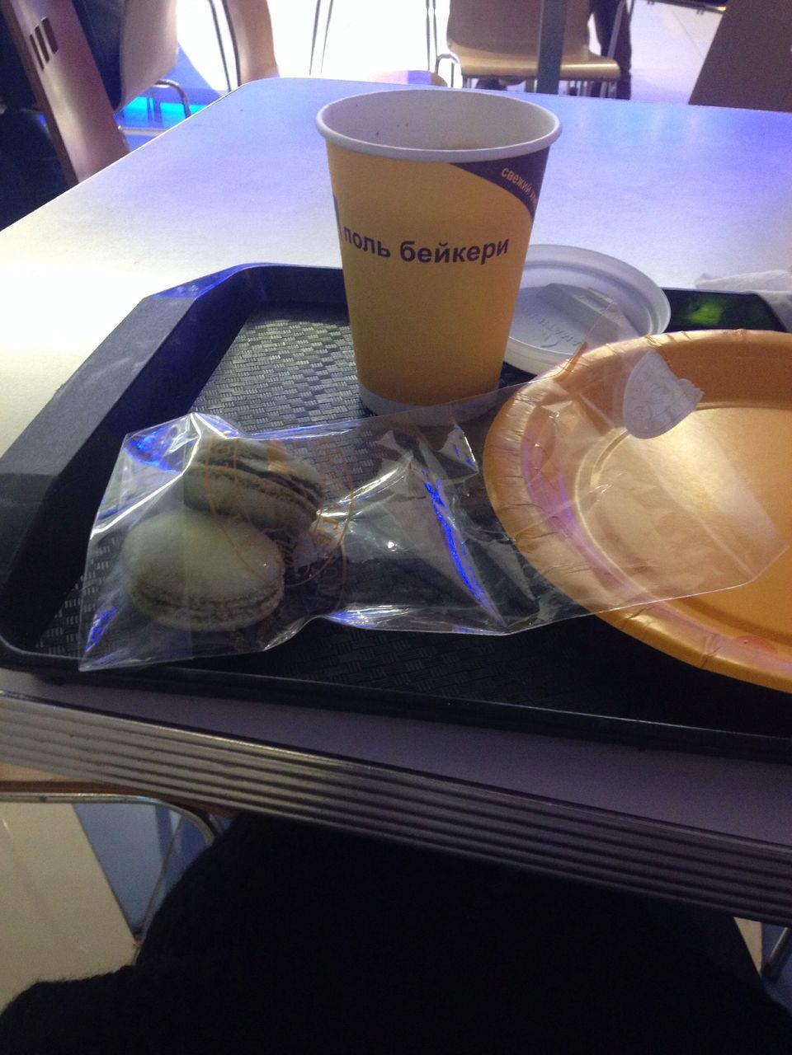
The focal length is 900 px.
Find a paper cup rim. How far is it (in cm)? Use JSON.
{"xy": [438, 151], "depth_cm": 26.4}
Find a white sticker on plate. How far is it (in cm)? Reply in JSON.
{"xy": [656, 398], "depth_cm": 31.1}
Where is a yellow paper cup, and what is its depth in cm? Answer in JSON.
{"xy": [434, 233], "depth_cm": 28.1}
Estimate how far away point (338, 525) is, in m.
0.296
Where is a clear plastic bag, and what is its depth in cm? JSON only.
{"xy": [409, 521], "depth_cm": 30.0}
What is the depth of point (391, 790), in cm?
23.7
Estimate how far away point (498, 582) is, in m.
0.278
